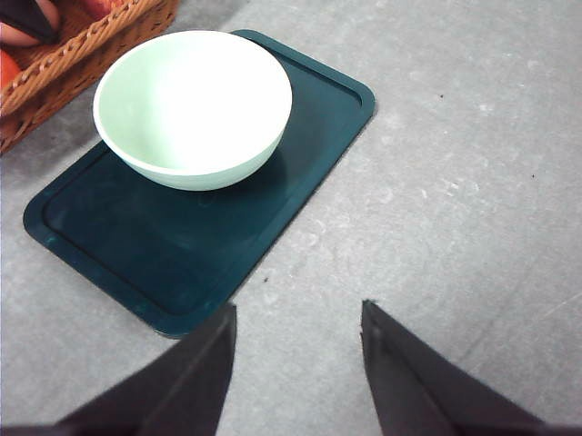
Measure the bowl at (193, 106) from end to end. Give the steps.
Real span ~ 12.9 cm
Opposite edges: (102, 78), (280, 137)
Span in pixels = sqrt((280 - 102)**2 + (137 - 78)**2) = 188 px
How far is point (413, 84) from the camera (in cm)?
38.8
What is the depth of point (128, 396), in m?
0.075
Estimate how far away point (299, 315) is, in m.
0.279
